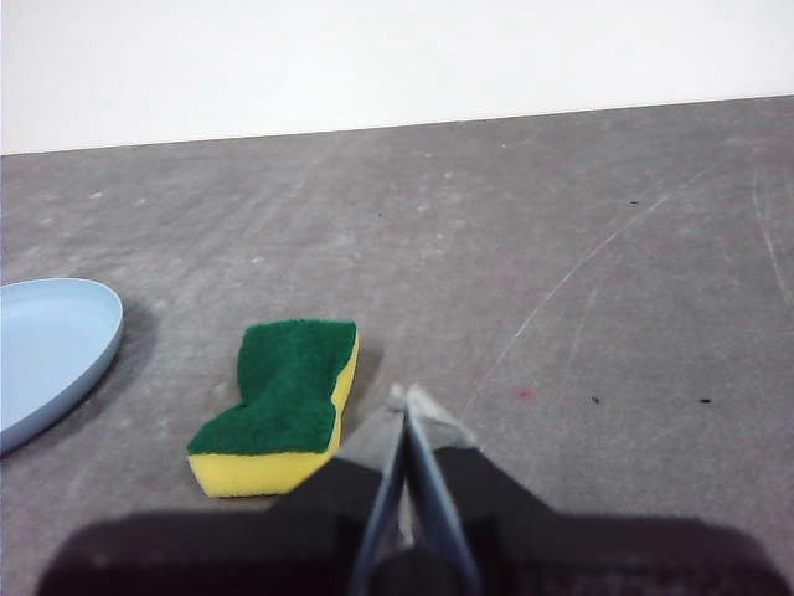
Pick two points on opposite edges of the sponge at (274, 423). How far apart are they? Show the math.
Actual span ≈ 10.5 cm
Opposite edges: (238, 495), (326, 321)
Apparent span = √((326 - 238)² + (495 - 321)²) = 195 px
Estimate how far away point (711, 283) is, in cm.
36.9
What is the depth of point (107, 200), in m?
0.65
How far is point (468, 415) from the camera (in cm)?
29.8
